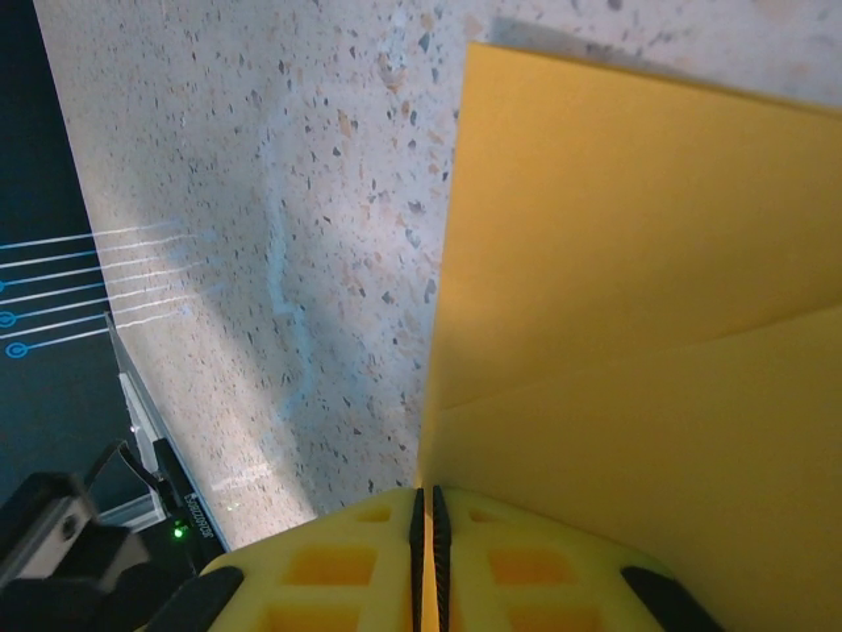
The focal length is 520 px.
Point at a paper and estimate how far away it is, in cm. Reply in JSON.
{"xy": [636, 374], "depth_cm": 5.9}
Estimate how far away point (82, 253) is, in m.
0.52
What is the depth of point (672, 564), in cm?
6.1
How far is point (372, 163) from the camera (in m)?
0.09
